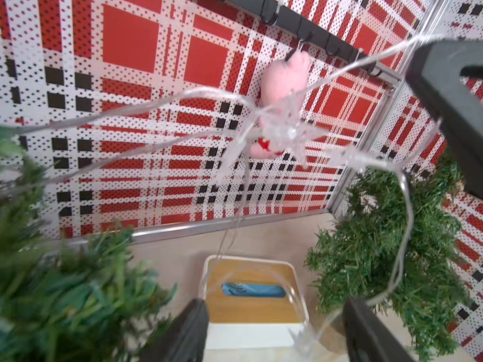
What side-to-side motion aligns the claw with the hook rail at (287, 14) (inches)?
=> My estimate is 0.9 inches to the right.
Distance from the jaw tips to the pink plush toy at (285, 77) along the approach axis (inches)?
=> Approx. 14.6 inches.
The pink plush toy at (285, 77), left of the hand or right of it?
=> Going by the photo, right.
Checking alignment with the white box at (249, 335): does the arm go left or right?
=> left
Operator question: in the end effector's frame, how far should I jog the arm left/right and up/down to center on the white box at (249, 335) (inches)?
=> Move the gripper 1.6 inches to the left and 11.0 inches down.
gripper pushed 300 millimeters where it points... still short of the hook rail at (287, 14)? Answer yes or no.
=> yes
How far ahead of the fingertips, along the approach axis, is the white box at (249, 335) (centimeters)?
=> Around 15.7 centimeters to go.
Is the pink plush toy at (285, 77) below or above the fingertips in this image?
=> In the image, the pink plush toy at (285, 77) is above the fingertips.
